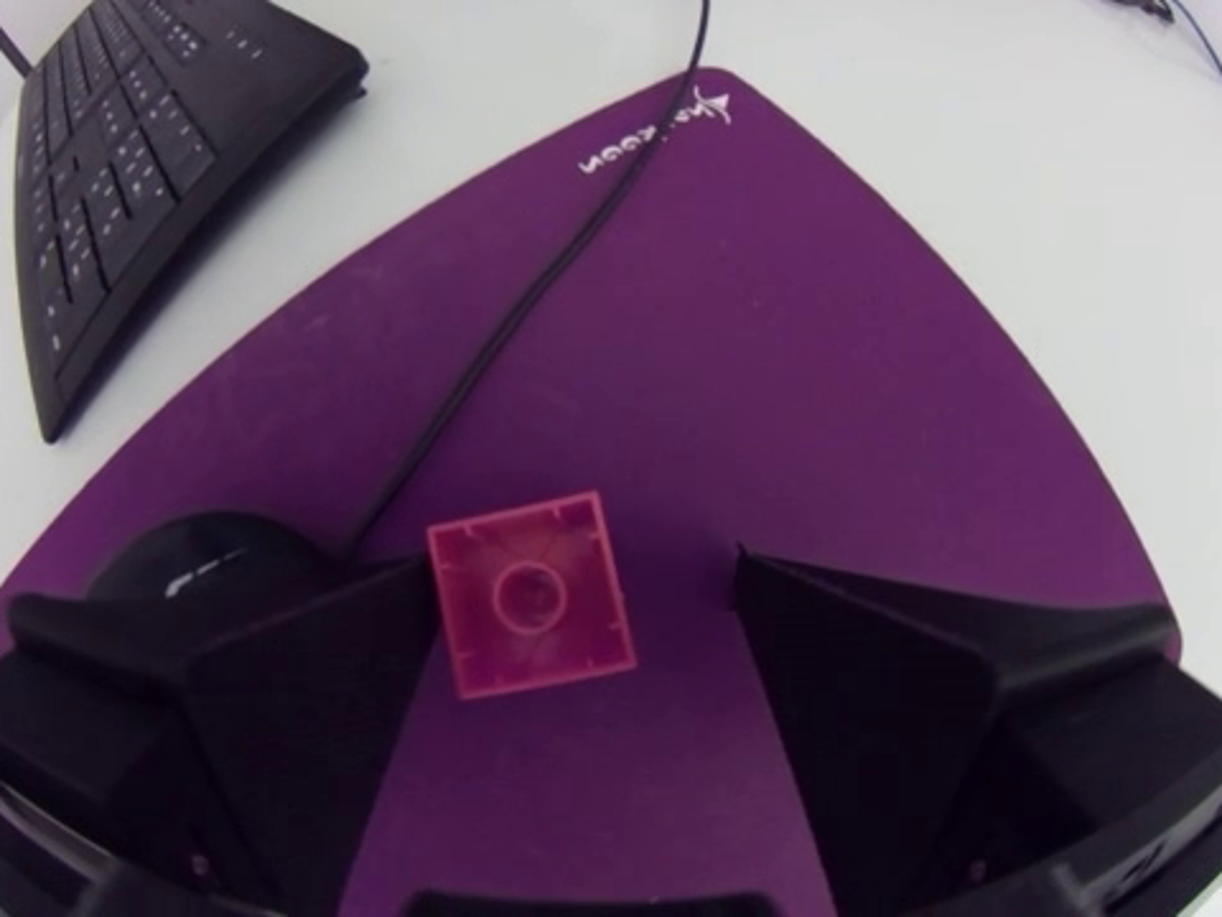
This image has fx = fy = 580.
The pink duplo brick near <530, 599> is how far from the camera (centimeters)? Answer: 10.0 cm
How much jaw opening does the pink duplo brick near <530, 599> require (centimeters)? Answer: 3.1 cm
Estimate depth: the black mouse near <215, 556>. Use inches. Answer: 3.9 in
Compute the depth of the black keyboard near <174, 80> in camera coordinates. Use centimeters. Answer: 15.7 cm
